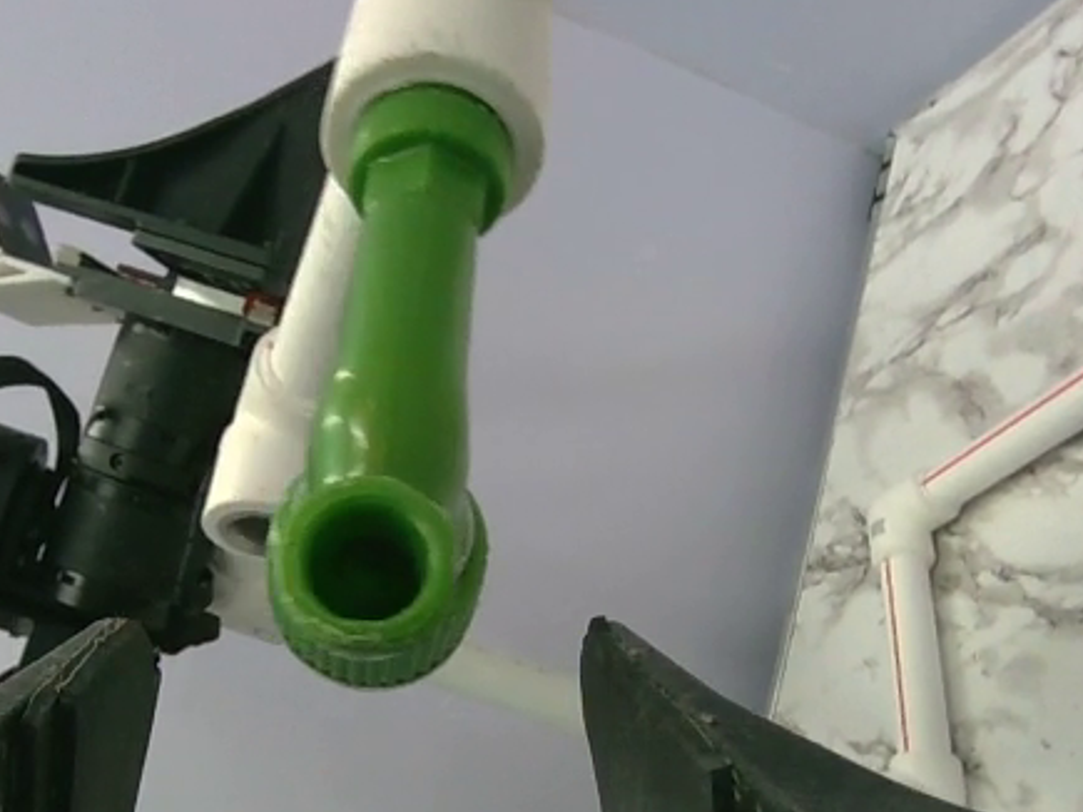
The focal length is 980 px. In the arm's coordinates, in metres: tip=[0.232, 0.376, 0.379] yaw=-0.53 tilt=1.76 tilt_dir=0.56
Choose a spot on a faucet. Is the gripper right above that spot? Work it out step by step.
Faucet: at (399, 392)
Where the gripper would land: right of the picture
Gap right in the picture ≈ 0.041 m, after correcting for the viewing angle (in raw pixels, the point is left of the landing spot)
Gap up in the picture ≈ -0.008 m
Picture right, in the arm's axes = (cos(yaw), sin(yaw)) = (cos(-0.53), sin(-0.53)) = (0.863, -0.506)
Picture up, in the arm's axes = (-sin(yaw), cos(yaw)) = (0.506, 0.863)
Move = gap right × picture right + gap up × picture up = 0.041 × (0.863, -0.506) + (-0.008) × (0.506, 0.863) = (0.031, -0.028) m
New position = tip + move = (0.232, 0.376) + (0.031, -0.028) = (0.263, 0.348) m
Distance to move = √(0.031² + (-0.028)²) = 0.042 m
Lined up (within 0.02 m)? 0.042 ≥ 0.02, so no
